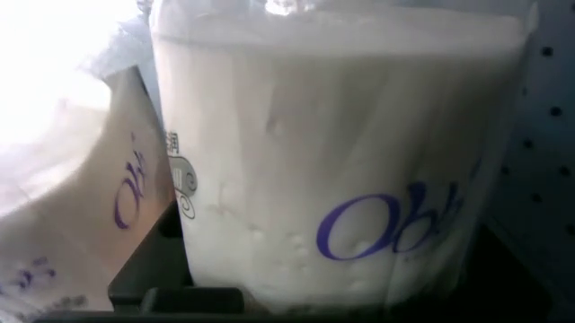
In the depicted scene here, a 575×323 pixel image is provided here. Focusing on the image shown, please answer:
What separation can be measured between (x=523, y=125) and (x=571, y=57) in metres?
0.04

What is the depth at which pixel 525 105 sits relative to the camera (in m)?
0.20

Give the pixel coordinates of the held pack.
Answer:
(341, 161)

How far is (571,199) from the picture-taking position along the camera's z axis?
17.6 centimetres

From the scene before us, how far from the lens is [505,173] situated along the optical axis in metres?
0.21

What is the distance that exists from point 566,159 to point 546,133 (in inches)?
0.75

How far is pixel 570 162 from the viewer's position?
17.6 centimetres

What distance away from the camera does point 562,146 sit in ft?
0.58

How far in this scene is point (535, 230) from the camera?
195mm

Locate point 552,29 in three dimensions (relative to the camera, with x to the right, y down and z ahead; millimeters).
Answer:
(171, -86, 186)

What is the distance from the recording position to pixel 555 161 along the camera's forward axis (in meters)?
0.18

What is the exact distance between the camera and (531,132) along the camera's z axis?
19.3 centimetres

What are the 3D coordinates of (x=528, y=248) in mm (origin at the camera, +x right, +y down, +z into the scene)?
(168, 57, 201)

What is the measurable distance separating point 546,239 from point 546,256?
12 millimetres
